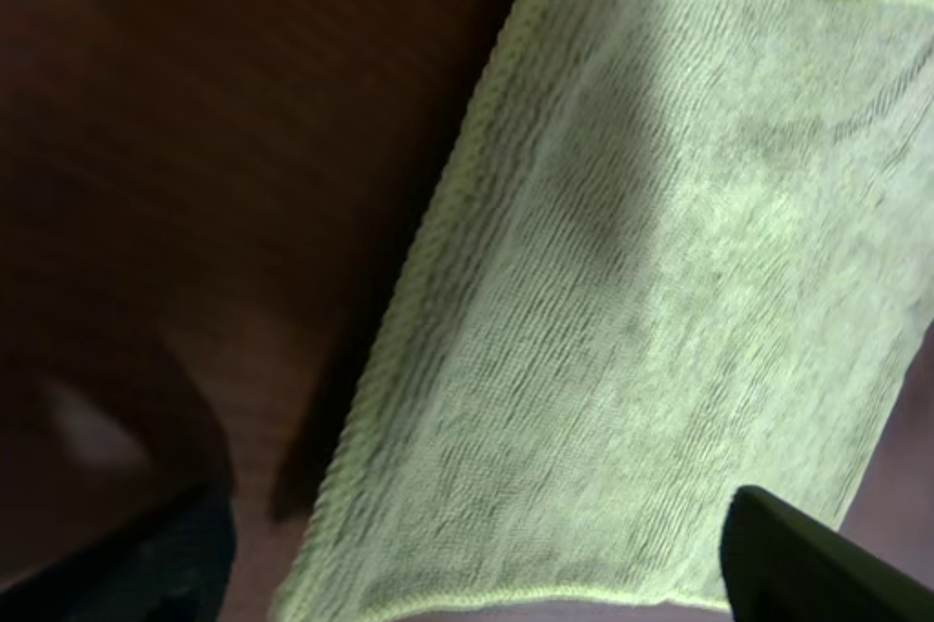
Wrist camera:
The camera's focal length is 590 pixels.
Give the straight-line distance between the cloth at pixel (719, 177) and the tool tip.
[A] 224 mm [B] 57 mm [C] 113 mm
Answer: [C] 113 mm
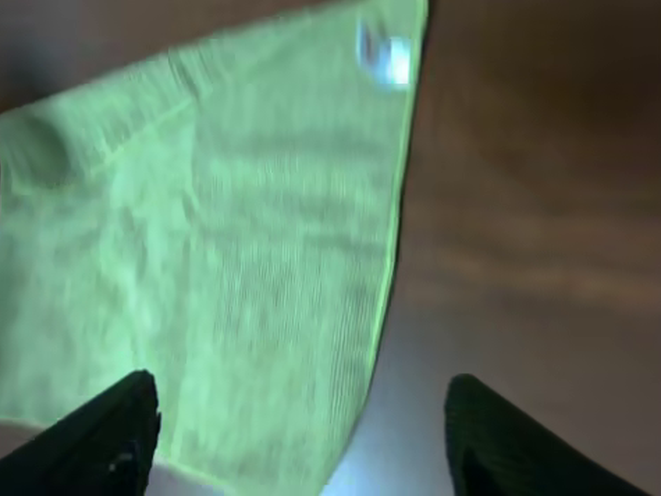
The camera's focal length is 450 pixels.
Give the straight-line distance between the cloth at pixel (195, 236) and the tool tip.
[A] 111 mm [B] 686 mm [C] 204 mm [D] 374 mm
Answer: [C] 204 mm
